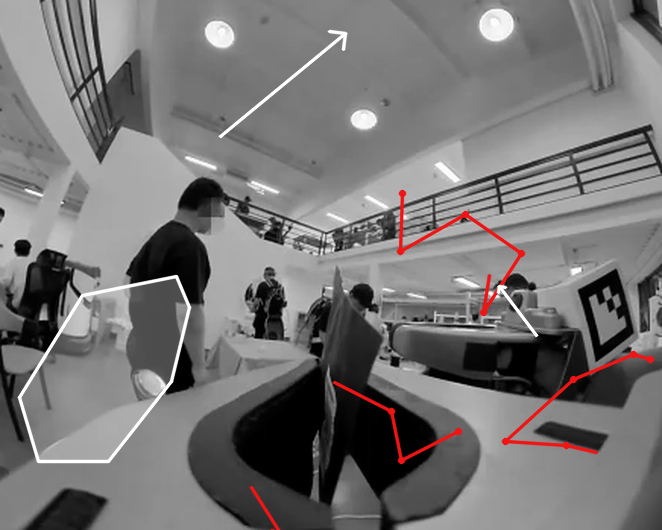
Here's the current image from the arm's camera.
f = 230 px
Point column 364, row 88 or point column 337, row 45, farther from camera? point column 364, row 88
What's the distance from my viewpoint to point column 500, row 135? roughly 13.3 feet
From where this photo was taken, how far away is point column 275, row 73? roughly 15.4 feet
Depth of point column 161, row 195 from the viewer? roughly 12.3 feet
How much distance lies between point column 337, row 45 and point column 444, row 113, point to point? roughly 10.3 feet
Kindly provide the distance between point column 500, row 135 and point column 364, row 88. roughly 11.4 feet
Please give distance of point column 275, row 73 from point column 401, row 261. roughly 18.8 feet
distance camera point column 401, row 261 roughly 17.5 feet
